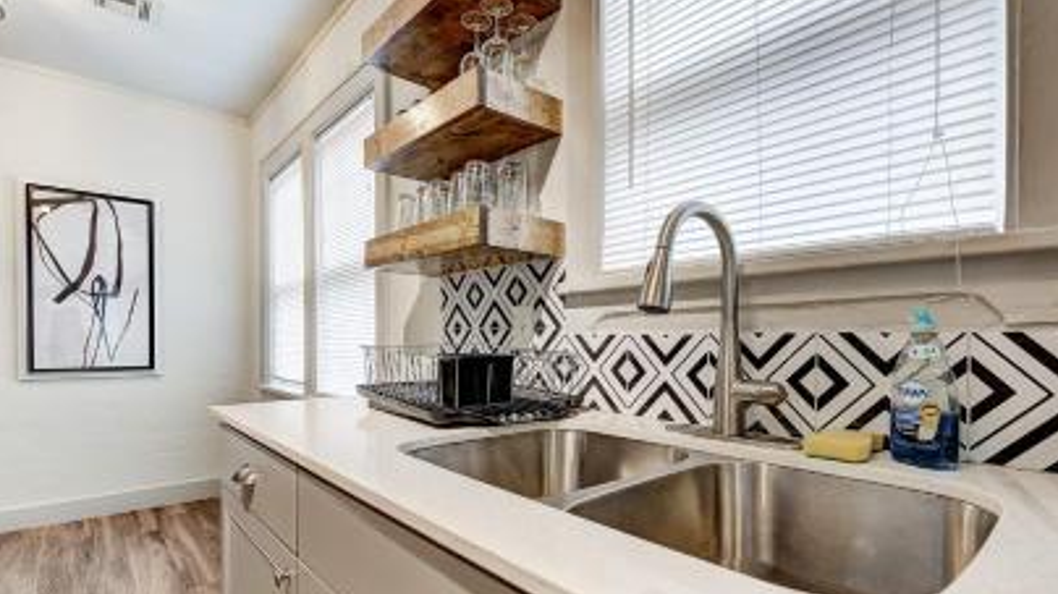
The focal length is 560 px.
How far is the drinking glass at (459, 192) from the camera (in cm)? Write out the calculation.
Endpoints: (460, 170), (461, 208)
Actual span: about 10.4 cm
Span in pixels = sqrt((461 - 460)^2 + (208 - 170)^2) = 38 px
Distance = focal length * actual span / span in pixels = 560 * 10.4 / 38 = 153.3 cm
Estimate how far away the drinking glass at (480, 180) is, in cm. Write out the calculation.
Endpoints: (478, 160), (478, 205)
Actual span: about 11.8 cm
Span in pixels = 205 - 160 = 45 px
Distance = focal length * actual span / span in pixels = 560 * 11.8 / 45 = 146.8 cm
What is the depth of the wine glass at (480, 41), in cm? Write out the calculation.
Endpoints: (472, 10), (469, 71)
Actual span: about 15.8 cm
Span in pixels = sqrt((472 - 469)^2 + (71 - 10)^2) = 61 px
Distance = focal length * actual span / span in pixels = 560 * 15.8 / 61 = 145.0 cm
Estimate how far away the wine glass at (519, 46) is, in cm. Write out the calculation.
Endpoints: (523, 12), (515, 77)
Actual span: about 18.0 cm
Span in pixels = sqrt((523 - 515)^2 + (77 - 12)^2) = 65 px
Distance = focal length * actual span / span in pixels = 560 * 18.0 / 65 = 155.1 cm
